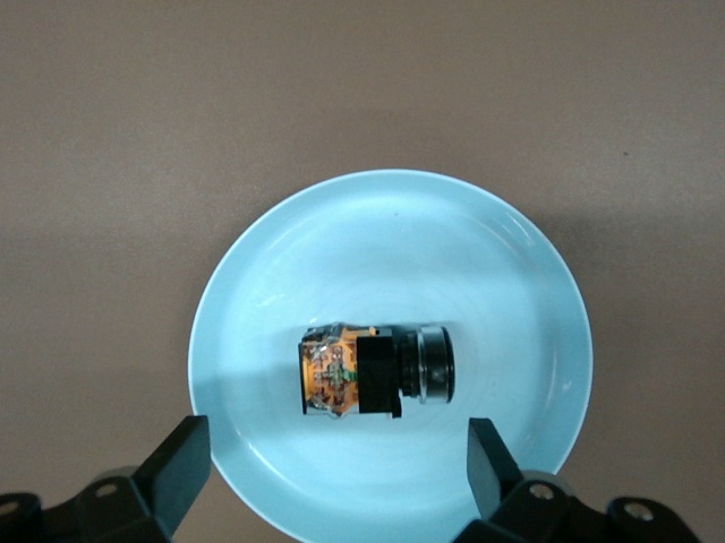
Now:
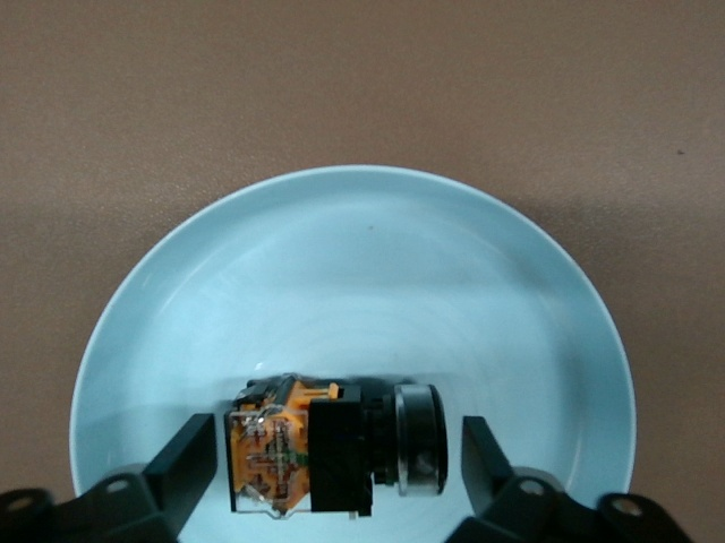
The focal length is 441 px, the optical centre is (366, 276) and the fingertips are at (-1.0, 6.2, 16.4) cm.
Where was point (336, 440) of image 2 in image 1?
[376, 362]
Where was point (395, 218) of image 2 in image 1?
[415, 208]
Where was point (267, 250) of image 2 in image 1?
[320, 232]
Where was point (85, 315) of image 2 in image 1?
[189, 282]
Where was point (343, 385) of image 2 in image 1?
[379, 328]
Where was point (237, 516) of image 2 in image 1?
[307, 417]
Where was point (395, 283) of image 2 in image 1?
[415, 256]
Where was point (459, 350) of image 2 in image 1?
[463, 305]
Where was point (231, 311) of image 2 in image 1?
[295, 278]
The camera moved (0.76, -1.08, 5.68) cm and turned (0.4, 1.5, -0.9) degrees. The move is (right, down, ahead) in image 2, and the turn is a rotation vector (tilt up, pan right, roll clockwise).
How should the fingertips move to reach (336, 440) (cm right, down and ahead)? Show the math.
In image 1: (376, 362)
Lens distortion: small
With the camera's turn undone = (376, 362) rotated by (-0.4, -1.5, 0.9) degrees = (363, 365)
Disparity in y = 365 - 440 = -75 px
Pixels from centre = 365 - 276 = 89 px
Depth = (focal length * move down - pixels from centre * move ahead) / disparity = (441 * (-1.08) - 89 * 5.68) / (-75) = (-476.28 - 505.52) / (-75) = -981.8 / (-75) = 13.1 cm
Right of the camera = (x - centre x) * depth / focal length = (336 - 366) * 13.1 / 441 = -0.9 cm
Down from the camera = (y - centre y) * depth / focal length = (440 - 276) * 13.1 / 441 = 4.9 cm
From the fingertips = (right, down, depth) - fingertips = (-0.9, 4.9, 13.1) - (-1.0, 6.2, 16.4) = (0.1, -1.3, -3.3) cm
Between the fingers? maybe
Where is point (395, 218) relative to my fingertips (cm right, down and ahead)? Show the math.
In image 1: (415, 208)
Lens distortion: small
With the camera's turn undone = (415, 208) rotated by (-0.4, -1.5, 0.9) degrees = (404, 212)
Disparity in x = 404 - 395 = 9 px, too small to triangulate
Depth: about 14.5 cm
Right of the camera = (x - centre x) * depth / focal length = (395 - 366) * 14.5 / 441 = 1.0 cm
Down from the camera = (y - centre y) * depth / focal length = (218 - 276) * 14.5 / 441 = -1.9 cm
From the fingertips = (right, down, depth) - fingertips = (1.0, -1.9, 14.5) - (-1.0, 6.2, 16.4) = (2.0, -8.1, -1.9) cm
Between the fingers? no
